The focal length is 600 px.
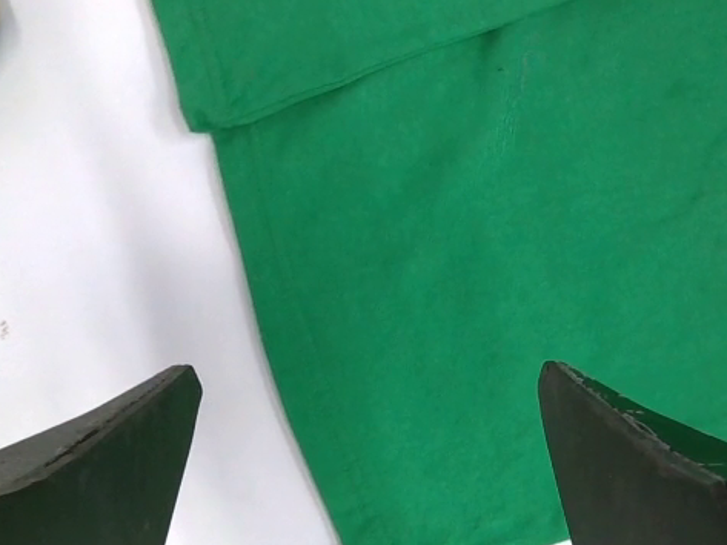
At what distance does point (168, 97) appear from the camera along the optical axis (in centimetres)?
26.4

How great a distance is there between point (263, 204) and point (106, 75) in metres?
0.090

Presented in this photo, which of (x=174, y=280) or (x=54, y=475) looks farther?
(x=174, y=280)

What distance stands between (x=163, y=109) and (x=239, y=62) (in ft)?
0.129

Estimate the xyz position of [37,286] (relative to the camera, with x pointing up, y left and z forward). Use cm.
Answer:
(-0.6, 14.6, 26.8)

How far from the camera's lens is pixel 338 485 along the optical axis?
254 mm

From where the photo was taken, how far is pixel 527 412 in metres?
0.248

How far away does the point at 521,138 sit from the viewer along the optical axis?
24.7 centimetres

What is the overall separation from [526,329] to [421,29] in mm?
130

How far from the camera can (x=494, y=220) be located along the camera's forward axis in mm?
248

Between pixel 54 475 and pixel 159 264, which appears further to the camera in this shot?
pixel 159 264

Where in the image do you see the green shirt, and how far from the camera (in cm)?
[521, 243], 24.8 cm

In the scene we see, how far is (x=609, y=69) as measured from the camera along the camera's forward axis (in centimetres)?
24.6

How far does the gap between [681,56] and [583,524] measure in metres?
0.206

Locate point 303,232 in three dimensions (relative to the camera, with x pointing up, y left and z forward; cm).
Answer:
(1.7, 2.6, 25.5)

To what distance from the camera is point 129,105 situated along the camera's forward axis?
265 mm

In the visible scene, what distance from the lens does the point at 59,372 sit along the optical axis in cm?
26.6
